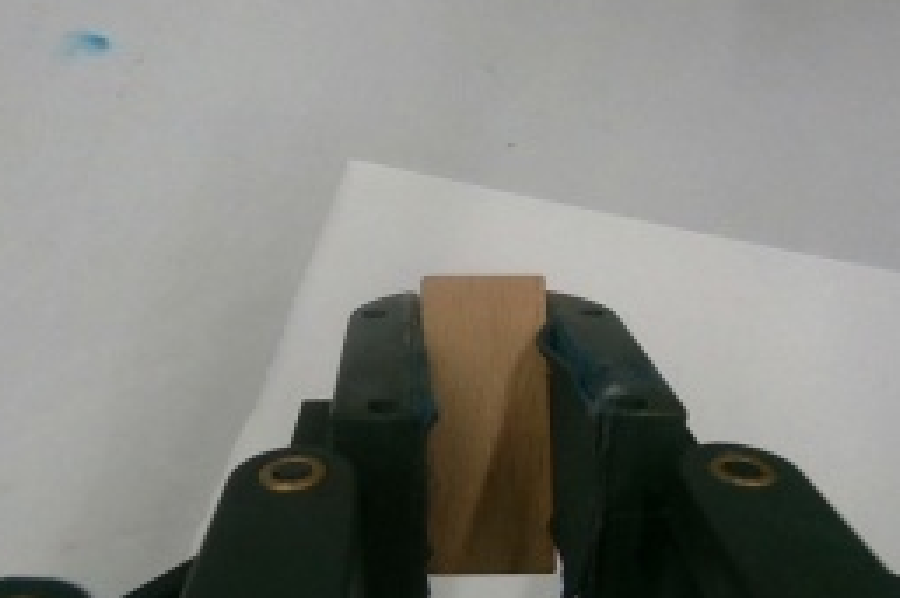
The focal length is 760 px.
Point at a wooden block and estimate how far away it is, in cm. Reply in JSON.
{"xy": [481, 312], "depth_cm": 10.2}
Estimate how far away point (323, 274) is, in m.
0.171
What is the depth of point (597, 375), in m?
0.088
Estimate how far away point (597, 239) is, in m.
0.171
